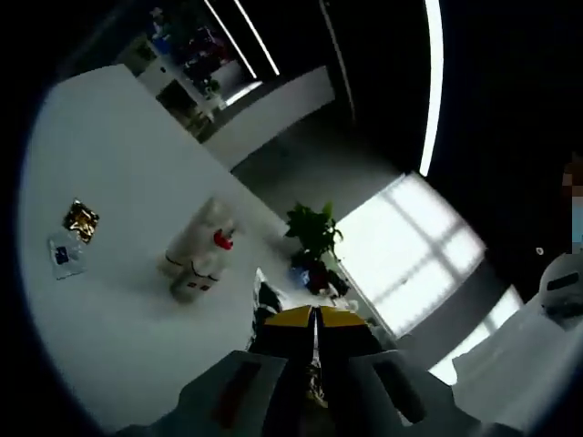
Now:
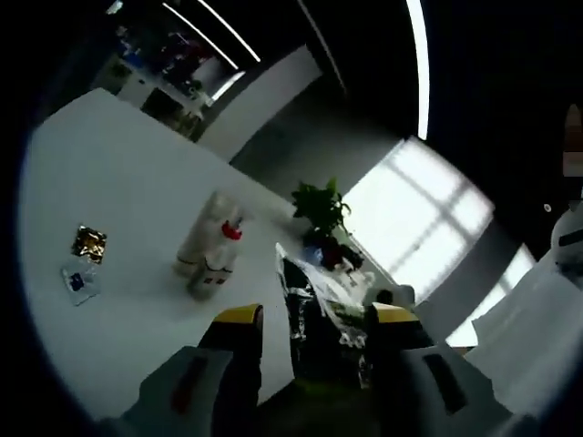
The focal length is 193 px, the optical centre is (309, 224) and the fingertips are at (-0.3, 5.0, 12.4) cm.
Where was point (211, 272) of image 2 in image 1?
[197, 277]
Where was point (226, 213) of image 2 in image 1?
[221, 220]
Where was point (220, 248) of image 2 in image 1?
[210, 255]
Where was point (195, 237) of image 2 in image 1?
[186, 239]
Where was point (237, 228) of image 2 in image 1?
[229, 238]
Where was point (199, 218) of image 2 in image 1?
[193, 222]
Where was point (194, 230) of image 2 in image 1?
[186, 233]
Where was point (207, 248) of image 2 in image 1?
[196, 253]
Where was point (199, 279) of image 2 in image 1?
[182, 282]
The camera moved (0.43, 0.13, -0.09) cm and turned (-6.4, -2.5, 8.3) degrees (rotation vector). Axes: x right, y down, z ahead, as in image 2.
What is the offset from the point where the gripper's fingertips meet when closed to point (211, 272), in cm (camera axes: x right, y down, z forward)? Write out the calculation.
Same point in image 1: (197, 277)
Lens distortion: too large to triangulate
Estimated depth: about 27.4 cm
Right of the camera: about -15.7 cm
Down from the camera: about 7.8 cm
From the fingertips = (right, down, depth) - fingertips = (-15.7, 7.8, 27.4) - (-0.3, 5.0, 12.4) = (-15.4, 2.8, 15.0) cm
Is that point where the fingertips would close? no
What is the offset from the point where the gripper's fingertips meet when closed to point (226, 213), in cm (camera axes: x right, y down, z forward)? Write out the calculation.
Same point in image 1: (221, 220)
Lens distortion: small
With the camera's turn undone = (221, 220) rotated by (6.4, 2.5, -8.3) degrees = (229, 211)
Shift in x = 229 - 226 = 3 px, too small to triangulate
Estimated depth: about 29.2 cm
Right of the camera: about -13.5 cm
Down from the camera: about -1.7 cm
From the fingertips = (right, down, depth) - fingertips = (-13.5, -1.7, 29.2) - (-0.3, 5.0, 12.4) = (-13.2, -6.7, 16.8) cm
Is that point where the fingertips would close? no
